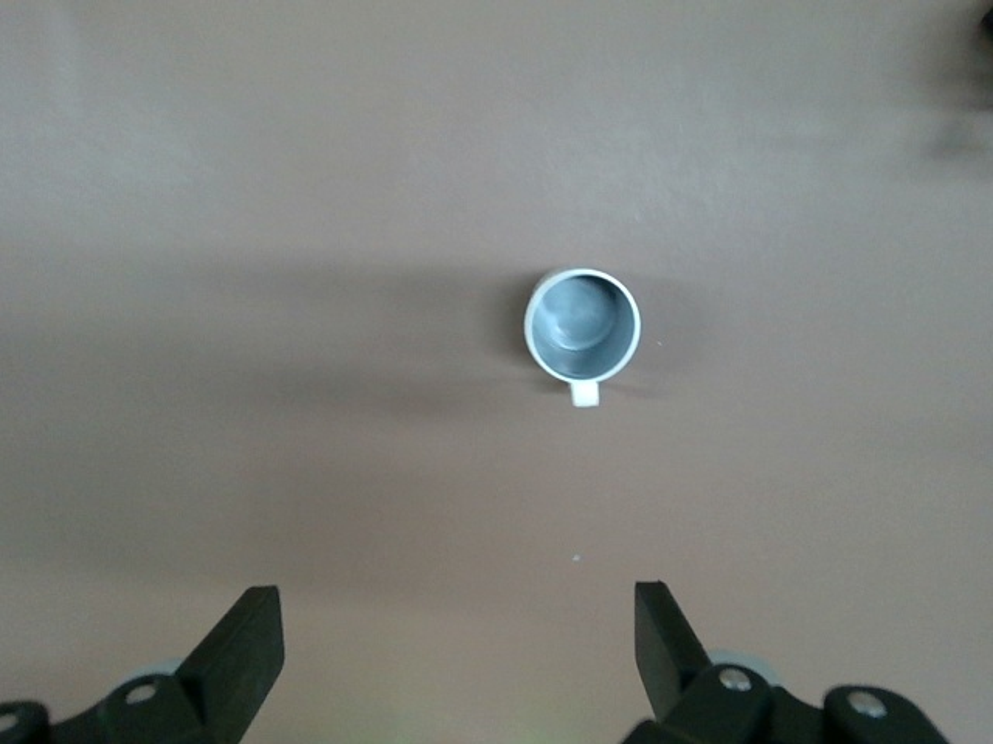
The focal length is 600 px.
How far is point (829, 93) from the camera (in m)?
0.477
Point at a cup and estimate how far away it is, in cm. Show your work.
Location: (581, 318)
Opposite edges: (531, 296), (625, 363)
Size in pixels = sqrt((625 - 531)^2 + (363 - 296)^2) = 115 px
True size ≈ 9.5 cm
Distance = focal length * true size / size in pixels = 600 * 9.5 / 115 = 49.6 cm
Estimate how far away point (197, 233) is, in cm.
53.9
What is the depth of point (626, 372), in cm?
54.7
